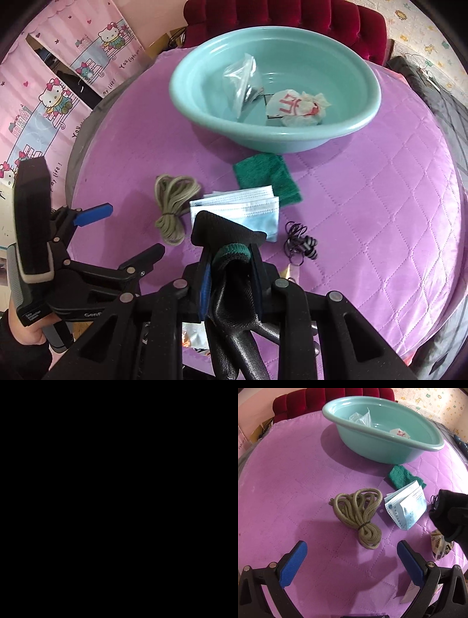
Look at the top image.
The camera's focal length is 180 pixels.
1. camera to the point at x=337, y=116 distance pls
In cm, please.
About 20.9 cm
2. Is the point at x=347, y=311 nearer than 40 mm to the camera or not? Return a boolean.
False
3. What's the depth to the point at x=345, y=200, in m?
About 0.188 m
